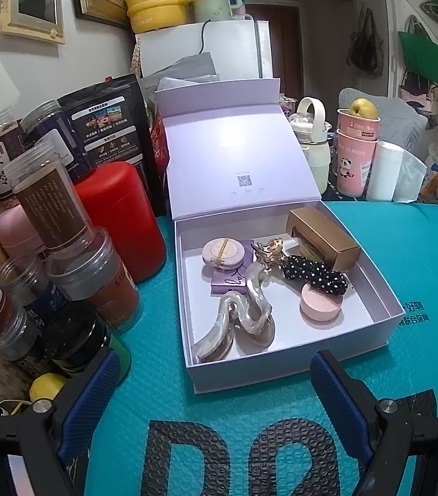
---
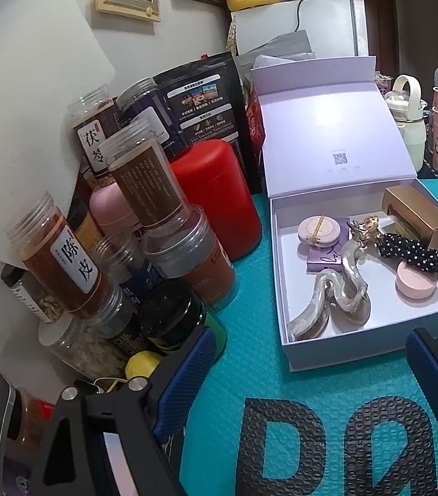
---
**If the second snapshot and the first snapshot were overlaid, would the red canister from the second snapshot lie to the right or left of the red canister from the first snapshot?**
right

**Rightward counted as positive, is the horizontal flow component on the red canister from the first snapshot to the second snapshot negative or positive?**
positive

